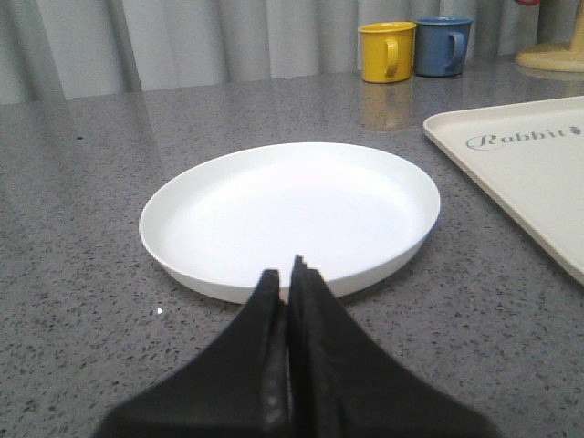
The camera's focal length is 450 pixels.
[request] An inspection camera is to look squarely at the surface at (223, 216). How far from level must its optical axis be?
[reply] ~89°
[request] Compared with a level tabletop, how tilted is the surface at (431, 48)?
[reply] ~87°
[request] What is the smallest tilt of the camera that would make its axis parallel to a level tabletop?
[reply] ~30°
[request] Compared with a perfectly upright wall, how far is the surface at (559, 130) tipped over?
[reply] ~89°
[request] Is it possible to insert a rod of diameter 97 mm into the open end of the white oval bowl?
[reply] yes
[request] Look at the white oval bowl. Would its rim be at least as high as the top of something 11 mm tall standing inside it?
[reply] yes
